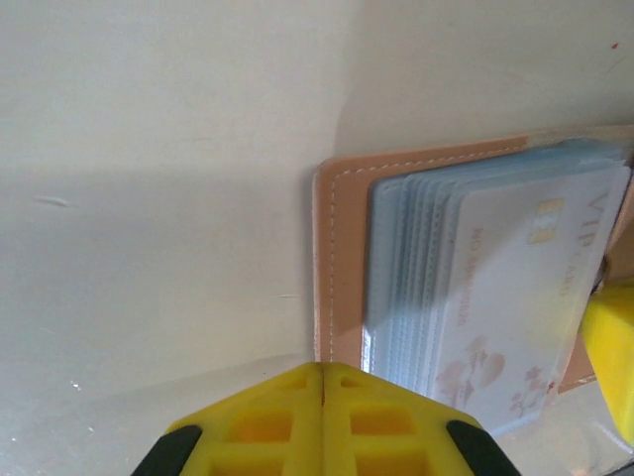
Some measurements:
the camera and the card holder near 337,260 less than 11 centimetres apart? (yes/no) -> yes
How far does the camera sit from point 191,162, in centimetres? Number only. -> 7.3
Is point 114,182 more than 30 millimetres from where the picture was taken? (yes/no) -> yes
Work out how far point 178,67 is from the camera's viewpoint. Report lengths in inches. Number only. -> 2.6
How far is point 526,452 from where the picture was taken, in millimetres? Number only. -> 187
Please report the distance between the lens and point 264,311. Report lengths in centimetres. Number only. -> 9.2
